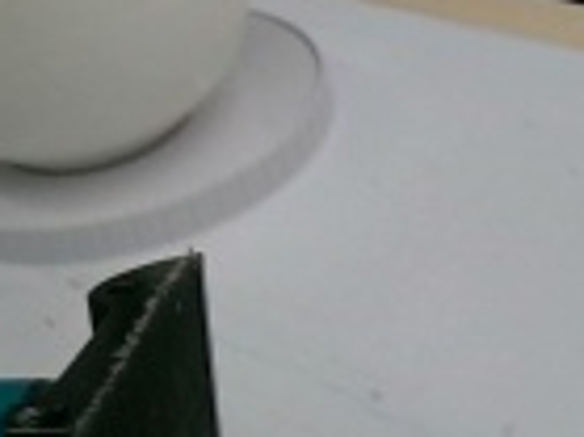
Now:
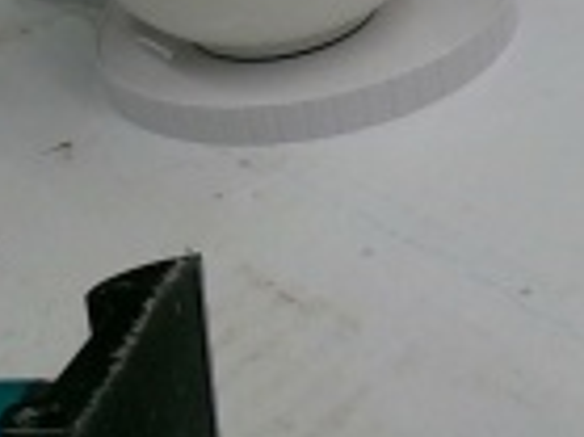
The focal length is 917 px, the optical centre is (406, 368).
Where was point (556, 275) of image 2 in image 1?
[404, 375]
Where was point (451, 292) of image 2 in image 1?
[303, 404]
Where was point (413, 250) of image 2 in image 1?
[260, 363]
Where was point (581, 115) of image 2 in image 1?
[408, 202]
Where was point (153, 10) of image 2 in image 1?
out of view
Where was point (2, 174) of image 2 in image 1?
out of view
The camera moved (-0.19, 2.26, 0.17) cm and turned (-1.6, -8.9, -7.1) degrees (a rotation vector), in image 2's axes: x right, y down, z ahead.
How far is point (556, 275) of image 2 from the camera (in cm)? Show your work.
Same point in image 1: (404, 375)
Lens distortion: small
Corrected for the turn = (404, 375) rotated by (1.6, 8.9, 7.1) degrees = (548, 358)
Disparity in y = 358 − 275 = 83 px
Pixels from centre = 358 − 368 = -10 px
Depth = (focal length × move down − pixels from centre × move ahead) ÷ disparity = (917 × 2.26 − (-10) × 0.17) ÷ 83 = (2072.42 − (-1.7)) ÷ 83 = 2074.12 ÷ 83 = 25.0 cm
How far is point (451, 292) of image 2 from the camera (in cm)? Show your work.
Same point in image 1: (303, 404)
Lens distortion: small
Corrected for the turn = (303, 404) rotated by (1.6, 8.9, 7.1) degrees = (444, 374)
Disparity in y = 374 − 292 = 82 px
Pixels from centre = 374 − 368 = 6 px
Depth = (focal length × move down − pixels from centre × move ahead) ÷ disparity = (917 × 2.26 − 6 × 0.17) ÷ 82 = (2072.42 − 1.02) ÷ 82 = 2071.4 ÷ 82 = 25.3 cm
